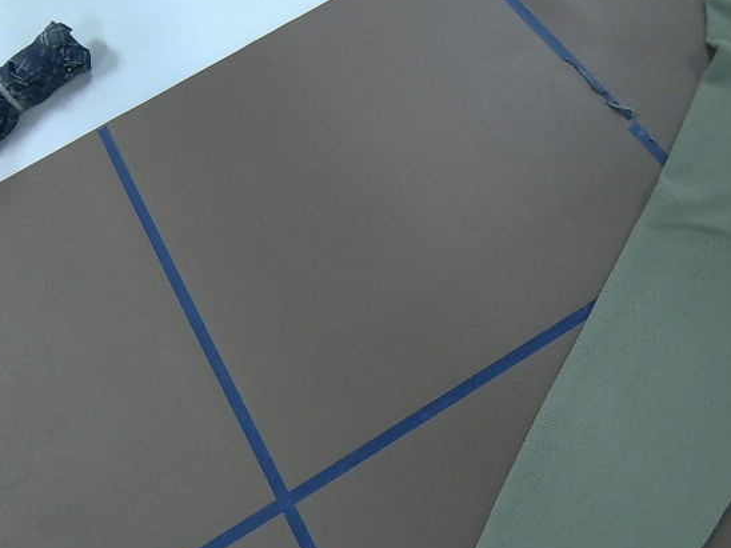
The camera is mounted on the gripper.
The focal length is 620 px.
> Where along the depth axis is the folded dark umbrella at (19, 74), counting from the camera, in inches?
29.7
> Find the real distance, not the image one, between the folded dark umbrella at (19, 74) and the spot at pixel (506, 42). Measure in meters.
0.572
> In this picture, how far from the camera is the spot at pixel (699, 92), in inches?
20.8
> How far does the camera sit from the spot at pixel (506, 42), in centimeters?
57.9
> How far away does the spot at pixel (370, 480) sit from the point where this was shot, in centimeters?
44.9
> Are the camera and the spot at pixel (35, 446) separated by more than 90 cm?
no
